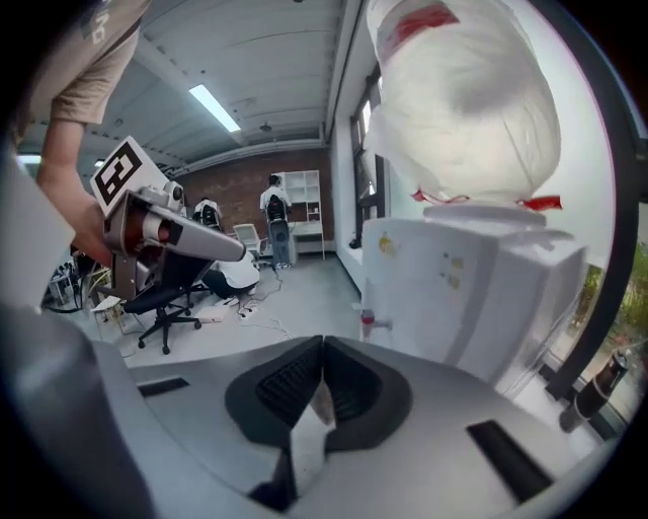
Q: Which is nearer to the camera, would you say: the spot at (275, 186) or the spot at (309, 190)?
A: the spot at (275, 186)
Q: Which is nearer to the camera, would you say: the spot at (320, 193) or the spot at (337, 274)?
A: the spot at (337, 274)
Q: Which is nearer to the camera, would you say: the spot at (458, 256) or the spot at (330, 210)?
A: the spot at (458, 256)
